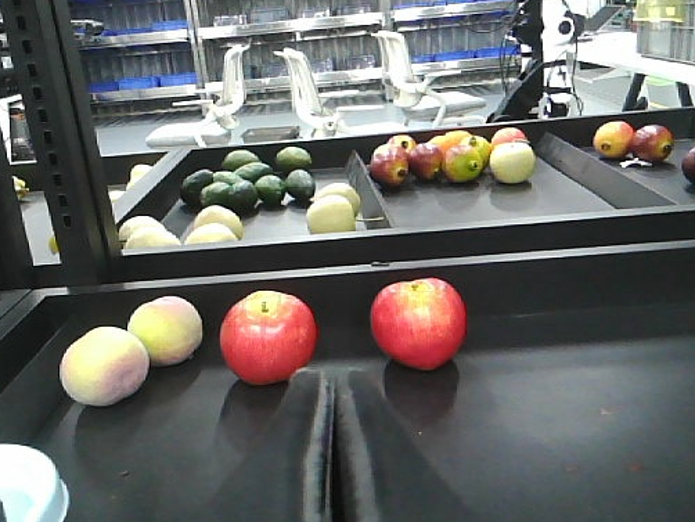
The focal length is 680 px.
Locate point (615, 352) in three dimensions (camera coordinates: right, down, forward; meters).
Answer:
(0.275, 0.094, 0.719)

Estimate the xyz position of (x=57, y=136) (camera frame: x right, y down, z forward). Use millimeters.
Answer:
(-328, -141, 770)

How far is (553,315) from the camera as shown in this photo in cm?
80.9

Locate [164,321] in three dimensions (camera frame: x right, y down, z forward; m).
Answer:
(-0.198, 0.066, 0.734)

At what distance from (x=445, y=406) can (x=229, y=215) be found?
538 mm

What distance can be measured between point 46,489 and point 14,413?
15.71 inches

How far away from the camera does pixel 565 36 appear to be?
2183mm

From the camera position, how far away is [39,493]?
1.078 ft

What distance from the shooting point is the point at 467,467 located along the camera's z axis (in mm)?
563

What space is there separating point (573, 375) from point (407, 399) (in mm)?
166

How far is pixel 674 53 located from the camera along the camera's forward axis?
7.785 feet

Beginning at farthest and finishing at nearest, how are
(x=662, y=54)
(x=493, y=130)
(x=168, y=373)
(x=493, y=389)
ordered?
(x=662, y=54)
(x=493, y=130)
(x=168, y=373)
(x=493, y=389)

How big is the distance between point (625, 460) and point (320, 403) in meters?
0.525

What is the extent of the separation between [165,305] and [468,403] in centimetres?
34.2

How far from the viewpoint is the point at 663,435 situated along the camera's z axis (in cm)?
58.2

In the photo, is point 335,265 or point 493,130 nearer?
point 335,265

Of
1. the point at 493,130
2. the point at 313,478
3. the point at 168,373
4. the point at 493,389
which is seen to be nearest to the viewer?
the point at 313,478

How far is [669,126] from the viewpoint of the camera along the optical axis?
5.099 feet

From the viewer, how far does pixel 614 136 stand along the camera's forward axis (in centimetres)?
142.3

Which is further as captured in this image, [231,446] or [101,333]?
[101,333]

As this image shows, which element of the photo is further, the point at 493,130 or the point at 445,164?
the point at 493,130

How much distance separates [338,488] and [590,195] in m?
1.222

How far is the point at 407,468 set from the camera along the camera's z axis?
3.38 inches
